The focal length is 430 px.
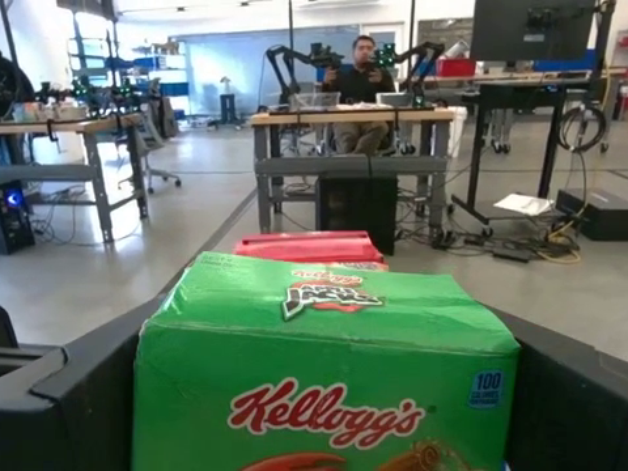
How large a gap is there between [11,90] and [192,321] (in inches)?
149.49

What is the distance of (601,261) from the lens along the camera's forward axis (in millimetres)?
2521

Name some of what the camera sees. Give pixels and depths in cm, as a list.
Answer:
- green cardboard cereal box (327,373): 7.6 cm

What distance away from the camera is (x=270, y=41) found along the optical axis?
5.18 metres

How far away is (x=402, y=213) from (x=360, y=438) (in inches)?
117.64

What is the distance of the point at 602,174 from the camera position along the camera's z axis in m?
4.24

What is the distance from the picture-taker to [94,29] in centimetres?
466.8

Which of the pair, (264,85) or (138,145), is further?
(264,85)

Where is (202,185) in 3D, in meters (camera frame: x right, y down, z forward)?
(-1.180, -0.528, 4.377)

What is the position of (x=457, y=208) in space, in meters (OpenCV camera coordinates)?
(1.078, -0.203, 3.322)

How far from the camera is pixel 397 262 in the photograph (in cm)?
255.2

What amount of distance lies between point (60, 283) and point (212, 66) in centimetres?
375.4

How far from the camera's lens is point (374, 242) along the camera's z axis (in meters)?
2.66

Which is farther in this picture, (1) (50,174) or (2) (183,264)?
(1) (50,174)

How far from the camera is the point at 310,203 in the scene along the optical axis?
3.46 m

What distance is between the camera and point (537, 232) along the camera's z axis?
9.449 feet

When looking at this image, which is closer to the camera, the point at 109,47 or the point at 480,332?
the point at 480,332

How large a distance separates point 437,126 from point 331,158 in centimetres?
68.0
